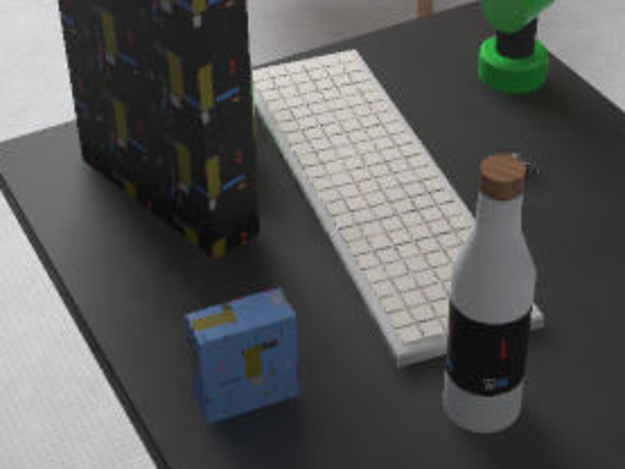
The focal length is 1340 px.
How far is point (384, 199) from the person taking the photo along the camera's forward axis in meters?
1.209

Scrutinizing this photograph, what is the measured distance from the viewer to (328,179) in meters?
1.233

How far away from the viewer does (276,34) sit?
2.636 meters

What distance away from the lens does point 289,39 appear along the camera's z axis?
2623mm

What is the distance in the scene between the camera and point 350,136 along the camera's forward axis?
1.283 meters

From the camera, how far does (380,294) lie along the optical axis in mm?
1114

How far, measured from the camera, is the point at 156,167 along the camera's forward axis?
117.8 cm

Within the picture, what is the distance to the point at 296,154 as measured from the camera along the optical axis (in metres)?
1.263

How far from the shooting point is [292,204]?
48.56 inches
